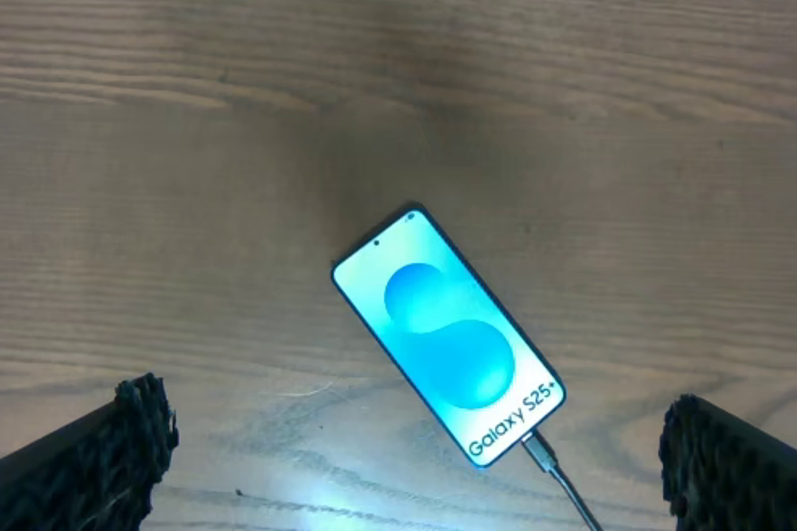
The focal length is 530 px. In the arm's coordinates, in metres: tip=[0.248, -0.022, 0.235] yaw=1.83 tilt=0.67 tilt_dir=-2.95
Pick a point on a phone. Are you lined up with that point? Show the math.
Phone: pixel (483, 378)
Where the gripper would land if it went straight down: (392, 373)
Offset right in the image ≈ 0.056 m
Offset up in the image ≈ -0.002 m
Image right, in the arm's axes = (cos(yaw), sin(yaw)) = (cos(1.83), sin(1.83)) = (-0.256, 0.967)
Image up, in the arm's axes = (-sin(yaw), cos(yaw)) = (-0.967, -0.256)
Move = offset right · image right + offset up · image up = 0.056 · (-0.256, 0.967) + (-0.002) · (-0.967, -0.256) = (-0.012, 0.055) m
New position = tip + move = (0.248, -0.022) + (-0.012, 0.055) = (0.236, 0.033) m
Length of the move = √((-0.012)² + 0.055²) = 0.056 m
Lined up (within 0.02 m)? 0.056 ≥ 0.02, so no
